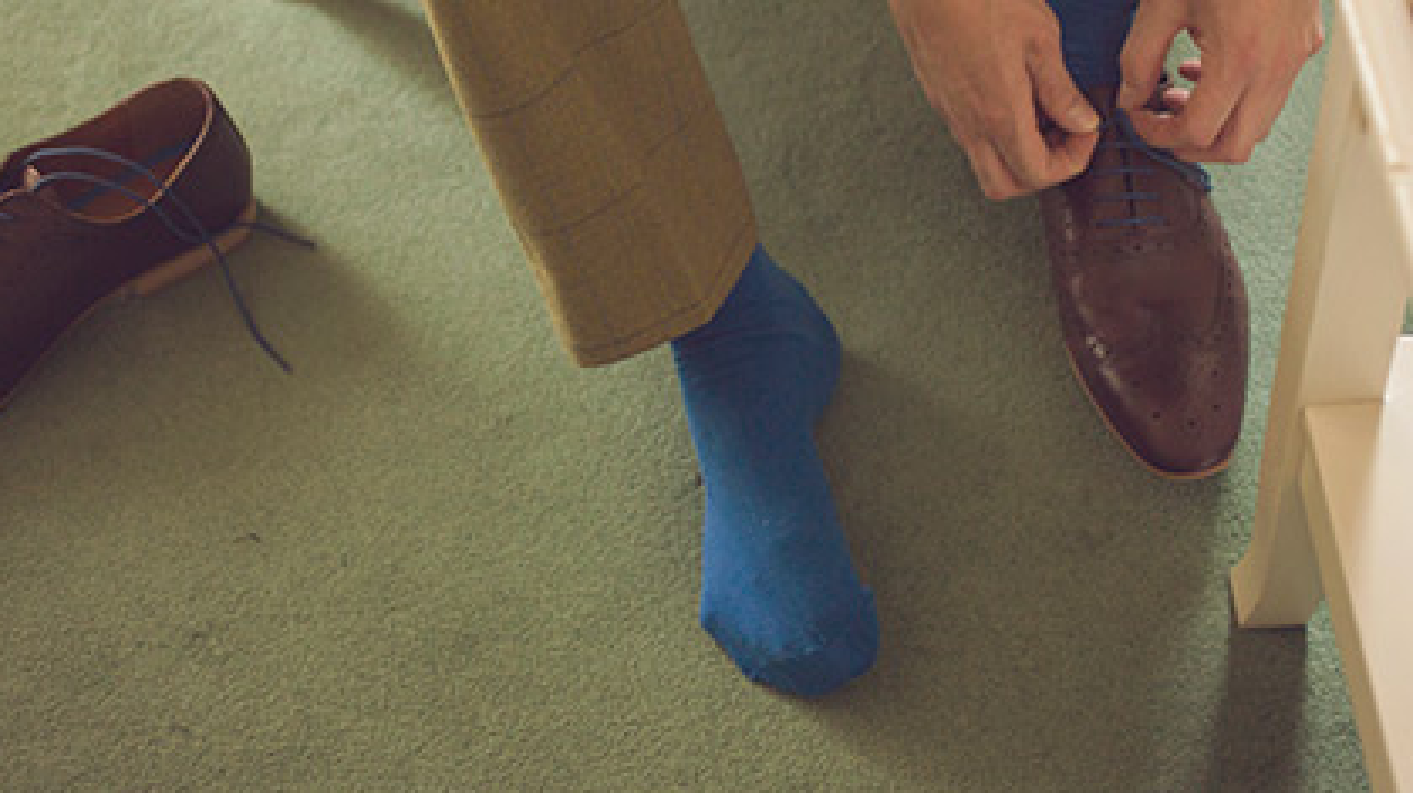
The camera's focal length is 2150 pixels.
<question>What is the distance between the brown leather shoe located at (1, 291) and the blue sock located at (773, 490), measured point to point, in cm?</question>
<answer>38.0 cm</answer>
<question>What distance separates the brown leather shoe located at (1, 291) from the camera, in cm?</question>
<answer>101.6 cm</answer>
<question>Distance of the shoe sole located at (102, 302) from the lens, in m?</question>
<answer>1.065 m</answer>
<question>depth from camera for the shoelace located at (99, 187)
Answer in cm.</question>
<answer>105.3 cm</answer>
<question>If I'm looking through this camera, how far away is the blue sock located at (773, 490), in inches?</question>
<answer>37.0 in</answer>
